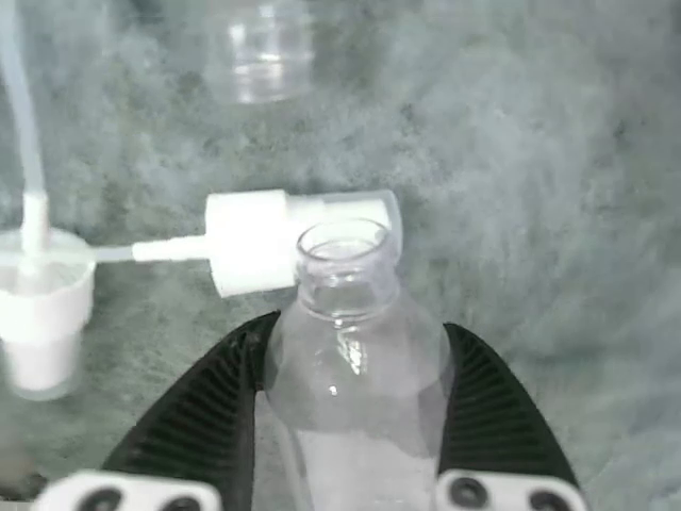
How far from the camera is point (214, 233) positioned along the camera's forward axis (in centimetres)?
10.4

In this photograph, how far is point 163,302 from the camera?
0.443ft

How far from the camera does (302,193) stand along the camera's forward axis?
12.4 centimetres

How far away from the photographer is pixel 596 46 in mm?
113

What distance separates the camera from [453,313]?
13.9 centimetres

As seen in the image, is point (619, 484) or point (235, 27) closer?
point (235, 27)

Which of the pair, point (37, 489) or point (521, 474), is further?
point (37, 489)

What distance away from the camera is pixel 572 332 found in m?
0.142

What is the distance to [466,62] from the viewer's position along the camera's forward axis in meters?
0.114

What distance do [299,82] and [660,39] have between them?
85 mm

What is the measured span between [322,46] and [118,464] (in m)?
0.095

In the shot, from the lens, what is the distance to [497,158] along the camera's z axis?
0.122 m

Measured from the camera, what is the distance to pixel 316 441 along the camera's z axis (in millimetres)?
118

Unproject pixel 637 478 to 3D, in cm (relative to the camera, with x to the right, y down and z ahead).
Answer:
(9.8, 7.6, 16.4)

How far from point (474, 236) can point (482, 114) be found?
0.032 meters

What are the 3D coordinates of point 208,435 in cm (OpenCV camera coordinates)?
(-2.7, 3.4, 9.2)

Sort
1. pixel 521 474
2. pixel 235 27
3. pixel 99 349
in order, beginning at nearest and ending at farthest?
pixel 521 474, pixel 235 27, pixel 99 349

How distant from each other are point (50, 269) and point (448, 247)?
100 mm

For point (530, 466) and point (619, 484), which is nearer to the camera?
point (530, 466)

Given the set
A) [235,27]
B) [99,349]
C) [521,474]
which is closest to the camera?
[521,474]

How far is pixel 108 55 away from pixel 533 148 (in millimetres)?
104

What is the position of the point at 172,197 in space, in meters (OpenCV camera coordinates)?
(-0.046, -0.015, 0.123)
